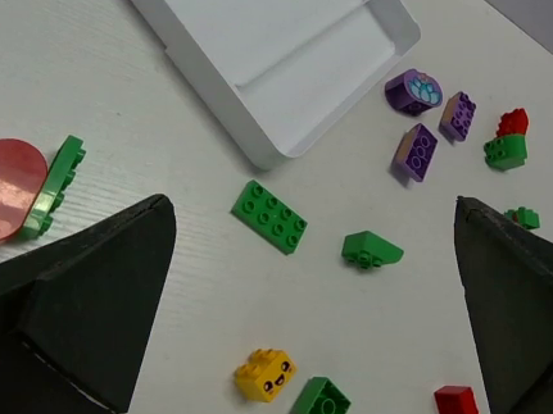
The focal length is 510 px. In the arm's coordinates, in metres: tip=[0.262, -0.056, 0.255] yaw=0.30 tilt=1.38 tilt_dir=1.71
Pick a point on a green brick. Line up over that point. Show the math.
Green brick: pixel (367, 249)
Where the gripper would land: (81, 300)
Gap right in the picture ≈ 0.218 m
Gap up in the picture ≈ 0.062 m
Picture right, in the arm's axes = (cos(yaw), sin(yaw)) = (cos(0.30), sin(0.30)) = (0.955, 0.296)
Picture up, in the arm's axes = (-sin(yaw), cos(yaw)) = (-0.296, 0.955)
Move = gap right × picture right + gap up × picture up = 0.218 × (0.955, 0.296) + 0.062 × (-0.296, 0.955) = (0.190, 0.124) m
Target = tip + move = (0.262, -0.056) + (0.190, 0.124) = (0.452, 0.068) m
Length of the move = √(0.190² + 0.124²) = 0.227 m
Lined up before moving (within 0.02 m)? 0.227 ≥ 0.02, so no
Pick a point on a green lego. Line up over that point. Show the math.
Green lego: pixel (258, 209)
Where the gripper would land: (81, 300)
Gap right in the picture ≈ 0.118 m
Gap up in the picture ≈ 0.083 m
Picture right, in the arm's axes = (cos(yaw), sin(yaw)) = (cos(0.30), sin(0.30)) = (0.955, 0.296)
Picture up, in the arm's axes = (-sin(yaw), cos(yaw)) = (-0.296, 0.955)
Move = gap right × picture right + gap up × picture up = 0.118 × (0.955, 0.296) + 0.083 × (-0.296, 0.955) = (0.088, 0.114) m
Target = tip + move = (0.262, -0.056) + (0.088, 0.114) = (0.350, 0.058) m
Length of the move = √(0.088² + 0.114²) = 0.144 m
Lined up before moving (within 0.02 m)? 0.144 ≥ 0.02, so no
